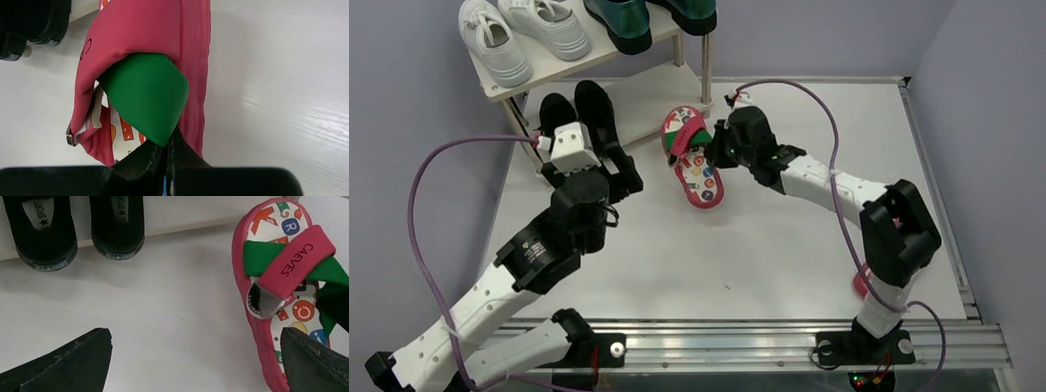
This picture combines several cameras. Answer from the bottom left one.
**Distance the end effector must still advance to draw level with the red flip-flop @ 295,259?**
about 17.7 centimetres

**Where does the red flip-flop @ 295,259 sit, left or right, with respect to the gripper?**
right

